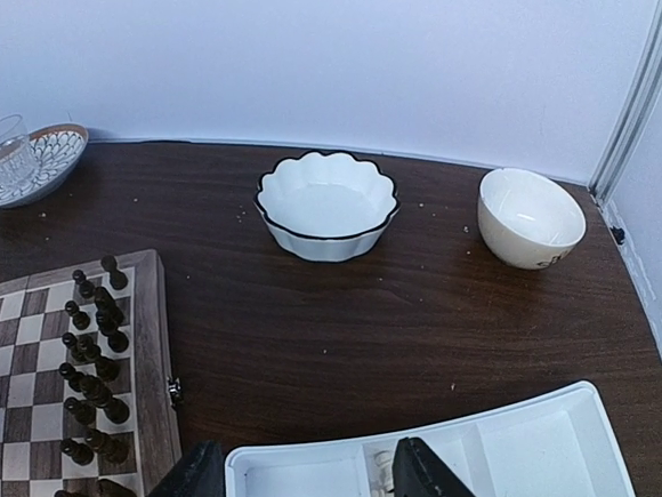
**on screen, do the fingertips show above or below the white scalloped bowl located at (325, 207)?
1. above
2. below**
2

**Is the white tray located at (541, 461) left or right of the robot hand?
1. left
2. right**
2

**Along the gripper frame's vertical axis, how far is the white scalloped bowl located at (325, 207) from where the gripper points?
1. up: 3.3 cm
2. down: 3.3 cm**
2

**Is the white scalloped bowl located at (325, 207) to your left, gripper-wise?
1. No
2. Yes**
1

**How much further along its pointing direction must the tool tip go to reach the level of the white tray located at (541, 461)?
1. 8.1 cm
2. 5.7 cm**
1

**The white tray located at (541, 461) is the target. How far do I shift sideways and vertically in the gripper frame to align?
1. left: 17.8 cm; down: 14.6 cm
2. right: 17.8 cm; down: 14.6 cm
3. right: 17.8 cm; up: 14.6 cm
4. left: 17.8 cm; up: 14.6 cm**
2

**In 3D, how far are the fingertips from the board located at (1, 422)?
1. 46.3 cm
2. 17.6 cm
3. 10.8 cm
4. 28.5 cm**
4

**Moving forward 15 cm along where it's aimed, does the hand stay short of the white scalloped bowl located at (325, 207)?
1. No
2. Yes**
2

